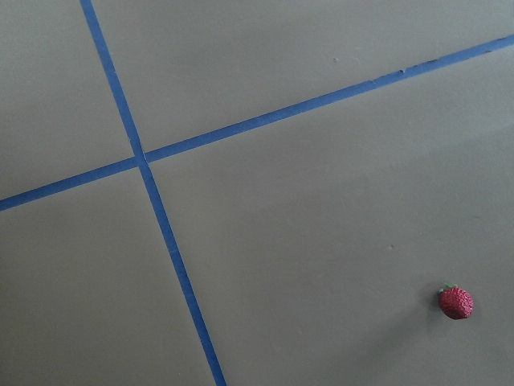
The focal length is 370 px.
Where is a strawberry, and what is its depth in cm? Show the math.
Pixel: (455, 301)
Edges: (456, 285), (456, 318)
Apparent size = 318 - 285 = 33 px
Actual size ≈ 3.1 cm
Distance from the camera = focal length * actual size / apparent size = 370 * 3.1 / 33 = 34.8 cm
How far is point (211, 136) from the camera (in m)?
0.357
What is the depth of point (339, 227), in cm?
36.9
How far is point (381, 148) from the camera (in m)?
0.366
